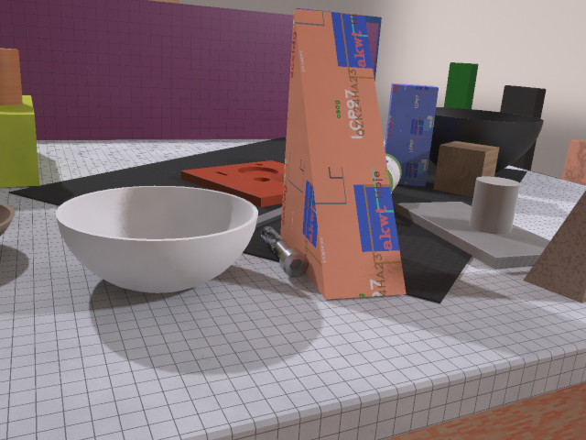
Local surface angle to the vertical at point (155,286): 47 deg
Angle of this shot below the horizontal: 17 deg
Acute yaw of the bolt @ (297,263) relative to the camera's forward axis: 20 deg
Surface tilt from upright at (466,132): 14 deg
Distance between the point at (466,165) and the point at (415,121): 81 mm
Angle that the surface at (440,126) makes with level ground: 79 deg
